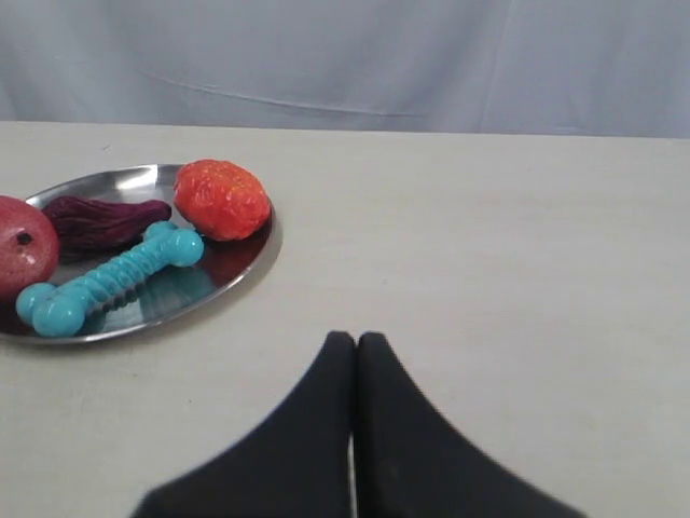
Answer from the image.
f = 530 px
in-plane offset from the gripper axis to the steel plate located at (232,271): Left: 3.5 inches / down: 4.2 inches.
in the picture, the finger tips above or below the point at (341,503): Above.
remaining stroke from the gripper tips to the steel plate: 11.8 inches.
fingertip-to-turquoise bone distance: 13.3 inches.
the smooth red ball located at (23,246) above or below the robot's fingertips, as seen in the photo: Above.
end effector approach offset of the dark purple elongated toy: 13.4 inches.
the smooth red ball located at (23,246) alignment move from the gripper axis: Left: 9.3 inches / down: 2.9 inches.
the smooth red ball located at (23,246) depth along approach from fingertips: 10.8 inches.
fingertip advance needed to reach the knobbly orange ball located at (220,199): 13.6 inches.
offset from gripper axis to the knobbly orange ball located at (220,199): Left: 4.1 inches / down: 2.2 inches.
